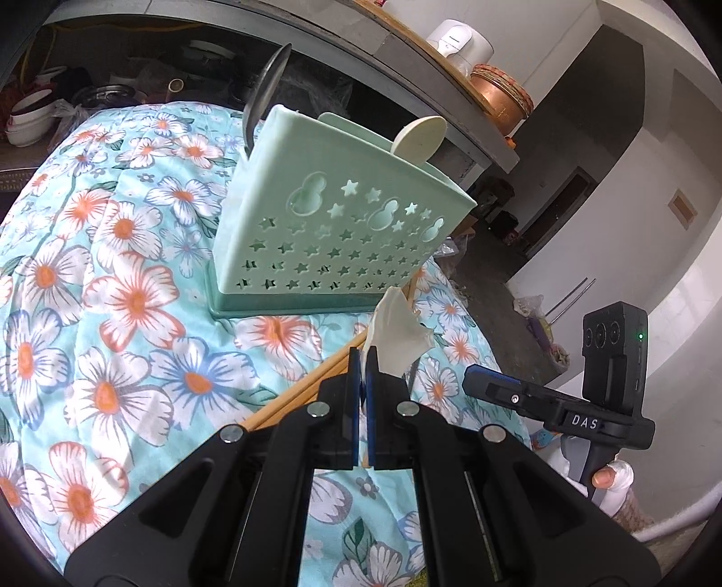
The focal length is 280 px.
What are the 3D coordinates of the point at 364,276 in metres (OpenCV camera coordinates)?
(0.001, -0.009, 0.231)

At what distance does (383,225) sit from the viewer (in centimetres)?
18.9

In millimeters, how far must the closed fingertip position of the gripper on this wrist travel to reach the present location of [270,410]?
68

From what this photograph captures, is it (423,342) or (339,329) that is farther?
(339,329)

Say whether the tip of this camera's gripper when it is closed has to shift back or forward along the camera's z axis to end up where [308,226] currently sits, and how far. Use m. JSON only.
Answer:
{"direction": "forward", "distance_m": 0.029}

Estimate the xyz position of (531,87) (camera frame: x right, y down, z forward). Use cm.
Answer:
(99.5, -117.4, 107.8)

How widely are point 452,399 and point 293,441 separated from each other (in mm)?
230

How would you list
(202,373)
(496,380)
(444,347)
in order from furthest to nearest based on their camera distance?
(444,347) > (496,380) > (202,373)

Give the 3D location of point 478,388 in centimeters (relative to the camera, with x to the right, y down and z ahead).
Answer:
(8.1, 7.0, 17.2)

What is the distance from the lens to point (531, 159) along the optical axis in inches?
149.08

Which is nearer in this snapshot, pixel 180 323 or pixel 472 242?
pixel 180 323

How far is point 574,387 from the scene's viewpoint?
2.928 ft

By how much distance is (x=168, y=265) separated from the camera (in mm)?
166

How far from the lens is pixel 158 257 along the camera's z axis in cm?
16.1

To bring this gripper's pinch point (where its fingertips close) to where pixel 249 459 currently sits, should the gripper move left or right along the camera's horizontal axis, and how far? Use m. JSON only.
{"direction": "left", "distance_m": 0.030}

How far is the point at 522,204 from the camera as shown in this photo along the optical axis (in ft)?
13.54

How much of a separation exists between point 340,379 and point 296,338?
0.11m

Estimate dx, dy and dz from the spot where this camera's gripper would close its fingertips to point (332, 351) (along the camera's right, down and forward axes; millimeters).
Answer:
(-23, 15, 81)

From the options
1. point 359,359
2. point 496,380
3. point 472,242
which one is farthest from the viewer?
point 472,242

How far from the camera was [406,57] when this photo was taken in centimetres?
35.2

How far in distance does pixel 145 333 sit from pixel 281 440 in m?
0.13

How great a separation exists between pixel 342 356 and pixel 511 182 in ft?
16.89

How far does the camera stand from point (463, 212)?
0.22m

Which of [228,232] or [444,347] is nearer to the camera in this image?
[228,232]

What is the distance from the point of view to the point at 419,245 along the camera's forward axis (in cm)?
23.1

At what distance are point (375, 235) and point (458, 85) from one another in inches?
18.96

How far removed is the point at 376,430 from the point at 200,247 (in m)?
0.20
